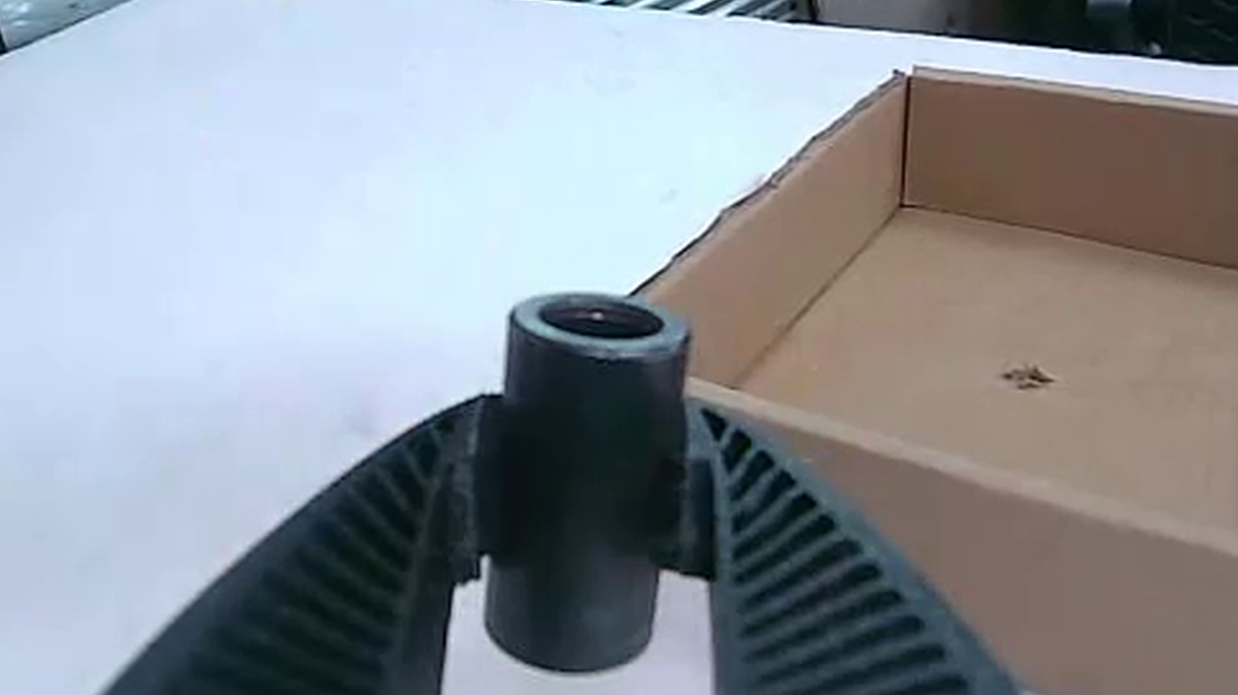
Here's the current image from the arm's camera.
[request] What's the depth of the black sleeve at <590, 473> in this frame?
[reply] About 0.119 metres
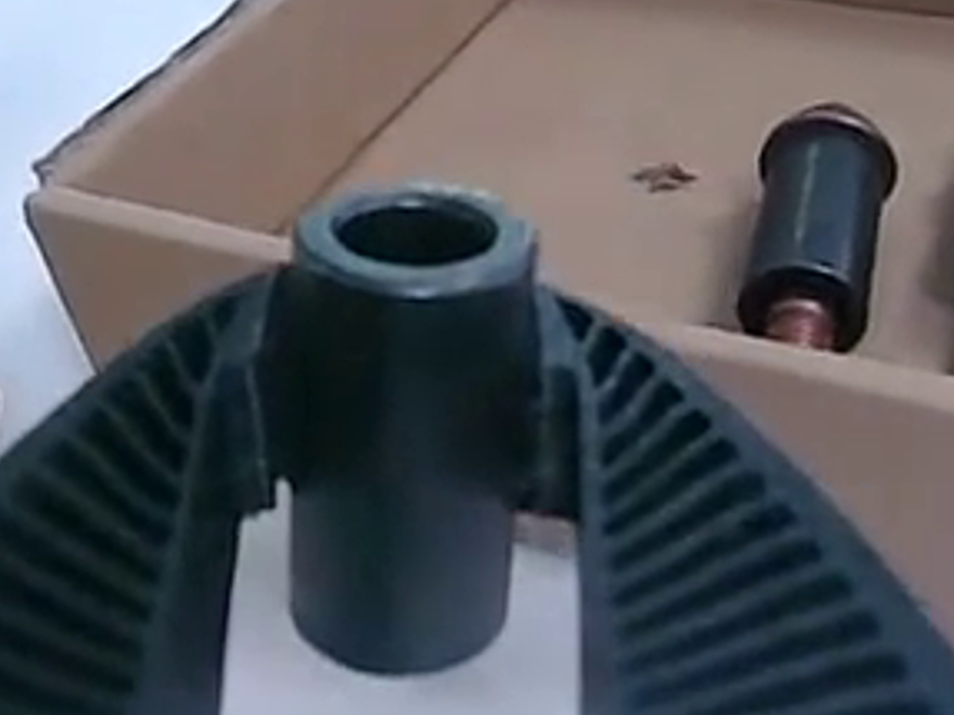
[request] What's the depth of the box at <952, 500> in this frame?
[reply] About 0.155 metres
